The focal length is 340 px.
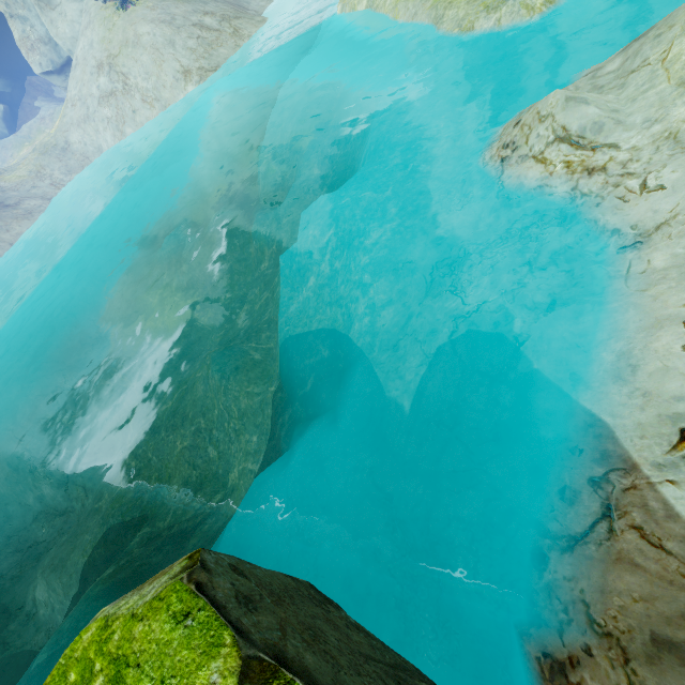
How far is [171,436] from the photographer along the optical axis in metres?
15.9

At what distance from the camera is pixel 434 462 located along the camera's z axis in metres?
5.37

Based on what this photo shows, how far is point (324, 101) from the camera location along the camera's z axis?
713 inches

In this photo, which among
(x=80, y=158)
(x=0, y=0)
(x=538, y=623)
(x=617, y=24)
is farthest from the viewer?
(x=0, y=0)

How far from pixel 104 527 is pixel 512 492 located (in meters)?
17.4

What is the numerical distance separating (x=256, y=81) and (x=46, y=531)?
115 ft

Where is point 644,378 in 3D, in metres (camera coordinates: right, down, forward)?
(3.48, 0.41, 3.95)

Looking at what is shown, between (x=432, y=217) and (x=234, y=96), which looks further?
(x=234, y=96)

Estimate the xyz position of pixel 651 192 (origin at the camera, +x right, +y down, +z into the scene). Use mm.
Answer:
(4568, -2224, 5066)

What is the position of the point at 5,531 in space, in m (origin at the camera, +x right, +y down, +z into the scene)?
(-18.67, 10.48, 19.00)

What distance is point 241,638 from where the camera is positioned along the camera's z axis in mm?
1670

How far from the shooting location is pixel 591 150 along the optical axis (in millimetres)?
5938

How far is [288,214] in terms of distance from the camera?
16953 mm

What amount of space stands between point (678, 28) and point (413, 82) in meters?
8.02

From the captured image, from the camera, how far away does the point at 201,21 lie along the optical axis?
101ft

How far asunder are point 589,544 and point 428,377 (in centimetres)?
329

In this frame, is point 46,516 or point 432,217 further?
point 46,516

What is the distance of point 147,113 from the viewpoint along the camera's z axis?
1175 inches

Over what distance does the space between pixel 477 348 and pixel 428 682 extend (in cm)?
433

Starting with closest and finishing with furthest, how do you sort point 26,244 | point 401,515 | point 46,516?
point 401,515 < point 46,516 < point 26,244

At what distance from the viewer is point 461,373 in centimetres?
582

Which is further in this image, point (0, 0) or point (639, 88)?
point (0, 0)

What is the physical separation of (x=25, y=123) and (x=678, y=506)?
226 ft
